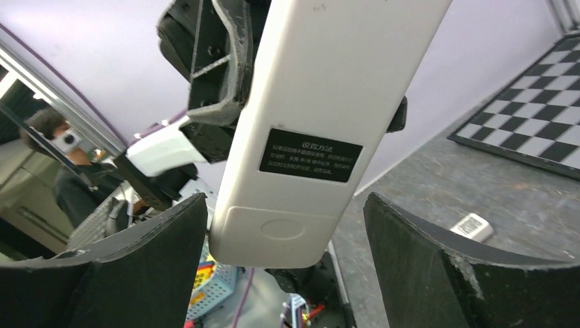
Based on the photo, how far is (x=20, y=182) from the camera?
320.7 centimetres

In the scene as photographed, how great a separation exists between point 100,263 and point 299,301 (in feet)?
1.971

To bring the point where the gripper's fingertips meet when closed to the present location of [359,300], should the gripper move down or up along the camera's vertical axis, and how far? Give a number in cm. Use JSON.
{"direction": "down", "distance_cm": 21.7}

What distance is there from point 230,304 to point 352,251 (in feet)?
1.261

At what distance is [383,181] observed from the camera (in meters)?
0.714

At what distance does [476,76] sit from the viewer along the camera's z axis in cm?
72.9

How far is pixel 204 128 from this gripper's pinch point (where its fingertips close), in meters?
0.178

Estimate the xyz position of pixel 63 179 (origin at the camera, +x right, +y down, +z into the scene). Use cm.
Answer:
(-113.7, 7.3, 148.4)

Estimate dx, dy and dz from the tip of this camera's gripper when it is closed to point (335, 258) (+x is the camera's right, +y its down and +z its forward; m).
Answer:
(0.102, 0.183, 0.481)

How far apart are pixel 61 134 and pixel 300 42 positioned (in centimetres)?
83.0

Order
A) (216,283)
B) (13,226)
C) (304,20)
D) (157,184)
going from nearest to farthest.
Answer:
(304,20), (157,184), (216,283), (13,226)

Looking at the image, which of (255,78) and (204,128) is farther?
(204,128)

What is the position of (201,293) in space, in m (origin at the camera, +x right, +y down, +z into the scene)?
(-0.234, 0.345, 0.790)

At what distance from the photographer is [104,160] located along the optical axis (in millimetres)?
760

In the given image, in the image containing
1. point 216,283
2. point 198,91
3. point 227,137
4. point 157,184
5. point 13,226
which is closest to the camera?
point 198,91

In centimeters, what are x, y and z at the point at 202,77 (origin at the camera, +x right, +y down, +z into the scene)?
(-4.5, -4.6, 15.6)

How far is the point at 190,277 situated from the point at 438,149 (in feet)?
2.147

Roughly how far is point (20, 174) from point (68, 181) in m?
2.486

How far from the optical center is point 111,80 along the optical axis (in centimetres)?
70.3

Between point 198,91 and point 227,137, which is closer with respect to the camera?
point 198,91

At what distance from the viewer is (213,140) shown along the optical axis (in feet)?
1.004

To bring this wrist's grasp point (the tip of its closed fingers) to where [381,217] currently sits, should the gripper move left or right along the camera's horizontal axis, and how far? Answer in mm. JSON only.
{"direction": "right", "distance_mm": 41}

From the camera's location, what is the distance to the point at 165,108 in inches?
28.87

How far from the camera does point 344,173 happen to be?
0.362ft

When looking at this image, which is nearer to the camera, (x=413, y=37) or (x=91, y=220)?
(x=413, y=37)

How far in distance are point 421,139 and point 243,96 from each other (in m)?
0.783

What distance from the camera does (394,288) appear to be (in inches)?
4.29
